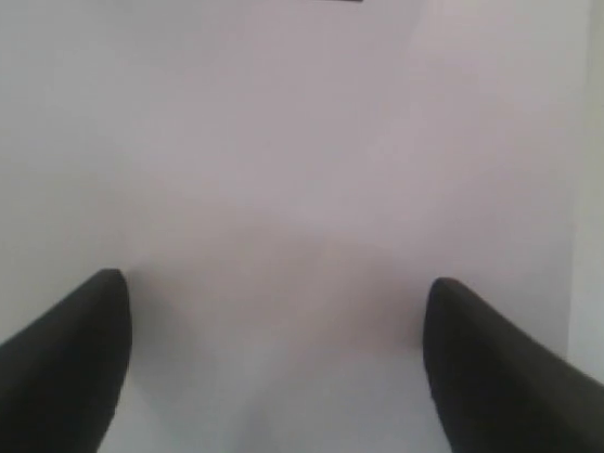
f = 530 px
Camera-to-spot at pixel (x=26, y=378) range, in m?

0.08

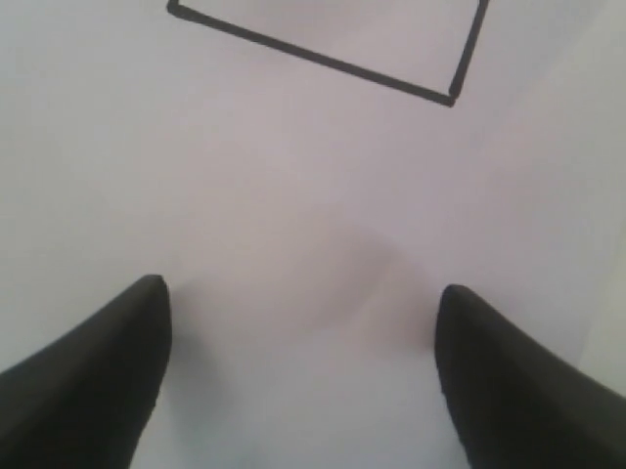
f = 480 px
Camera-to-spot at pixel (x=198, y=191) range, in m?

0.13

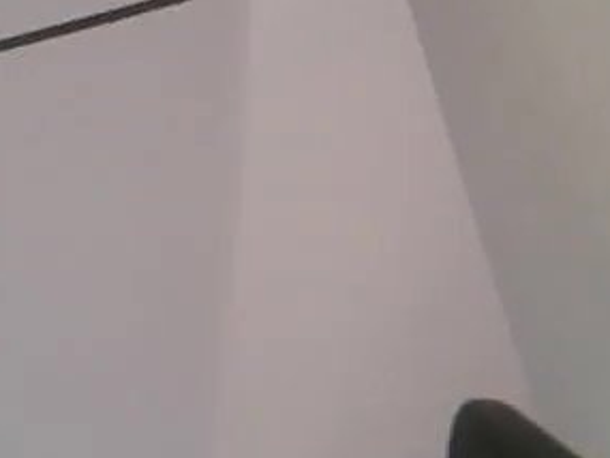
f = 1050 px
Camera-to-spot at pixel (x=566, y=399) range, in m?

0.26

